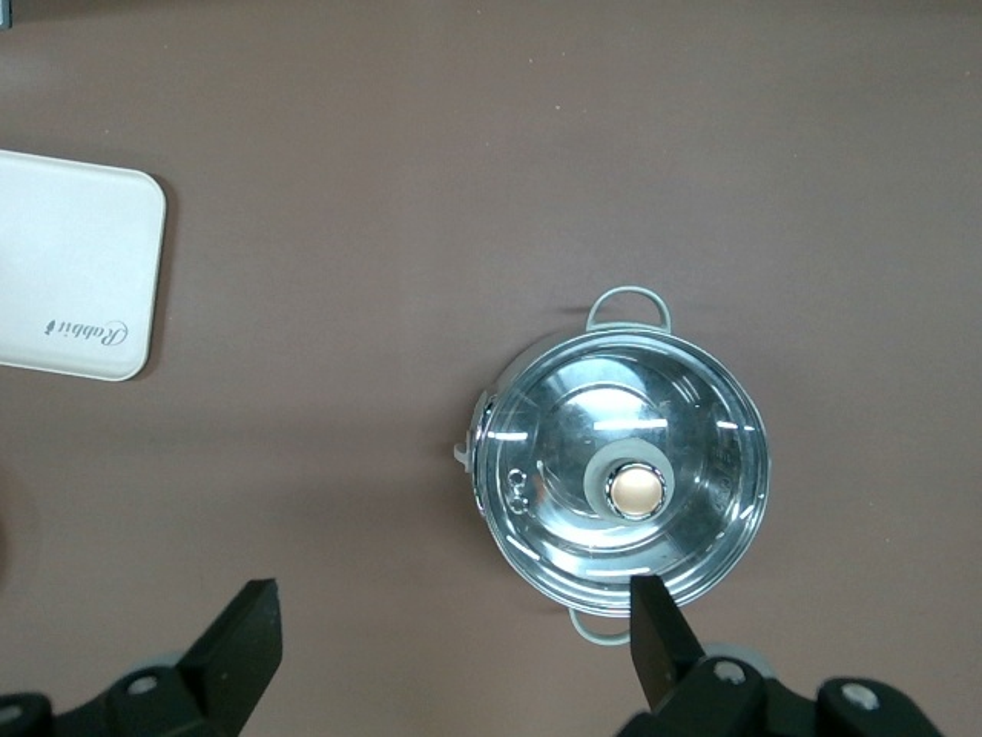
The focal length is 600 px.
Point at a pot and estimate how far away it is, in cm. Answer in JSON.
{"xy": [616, 459], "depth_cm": 45.3}
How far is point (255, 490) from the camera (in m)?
0.632
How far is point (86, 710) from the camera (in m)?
0.105
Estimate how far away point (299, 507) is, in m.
0.632
